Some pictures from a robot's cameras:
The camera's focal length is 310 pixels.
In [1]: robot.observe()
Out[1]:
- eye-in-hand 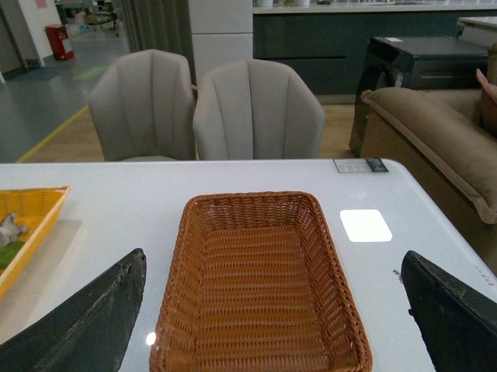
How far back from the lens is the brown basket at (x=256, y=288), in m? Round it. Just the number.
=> 0.48
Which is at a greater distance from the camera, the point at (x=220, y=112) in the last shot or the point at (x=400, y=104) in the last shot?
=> point at (x=400, y=104) in the last shot
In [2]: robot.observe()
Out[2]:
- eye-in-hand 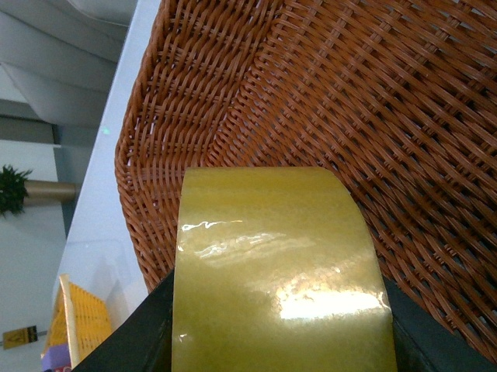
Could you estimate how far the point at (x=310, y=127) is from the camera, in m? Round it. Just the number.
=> 0.17
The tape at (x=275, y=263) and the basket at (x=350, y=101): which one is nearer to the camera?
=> tape
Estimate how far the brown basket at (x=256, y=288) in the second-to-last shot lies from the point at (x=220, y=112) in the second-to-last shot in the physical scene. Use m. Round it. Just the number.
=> 0.77
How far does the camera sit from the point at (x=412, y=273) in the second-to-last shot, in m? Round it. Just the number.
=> 0.09
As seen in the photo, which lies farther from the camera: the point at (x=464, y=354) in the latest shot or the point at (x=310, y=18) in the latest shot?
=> point at (x=310, y=18) in the latest shot
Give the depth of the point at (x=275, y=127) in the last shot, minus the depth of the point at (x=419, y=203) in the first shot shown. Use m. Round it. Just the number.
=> -0.51
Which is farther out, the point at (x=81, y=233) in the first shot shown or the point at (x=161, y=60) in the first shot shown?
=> point at (x=161, y=60) in the first shot shown
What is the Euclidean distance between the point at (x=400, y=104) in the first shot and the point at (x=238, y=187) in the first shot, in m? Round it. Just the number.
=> 1.03
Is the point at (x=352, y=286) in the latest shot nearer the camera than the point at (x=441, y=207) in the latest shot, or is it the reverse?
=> point at (x=352, y=286) in the latest shot
